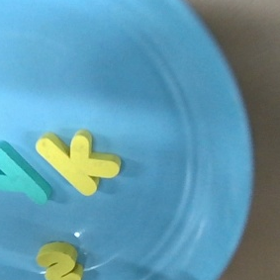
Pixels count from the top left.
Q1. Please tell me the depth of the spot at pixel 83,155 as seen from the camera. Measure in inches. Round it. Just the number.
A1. 6

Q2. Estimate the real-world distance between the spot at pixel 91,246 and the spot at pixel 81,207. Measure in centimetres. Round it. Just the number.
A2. 2

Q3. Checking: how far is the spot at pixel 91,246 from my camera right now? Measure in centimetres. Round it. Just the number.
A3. 18

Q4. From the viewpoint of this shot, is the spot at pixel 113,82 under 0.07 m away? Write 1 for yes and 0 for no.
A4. 0

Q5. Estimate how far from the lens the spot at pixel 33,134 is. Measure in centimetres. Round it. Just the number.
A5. 16

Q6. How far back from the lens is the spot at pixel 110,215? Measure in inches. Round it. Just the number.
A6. 7

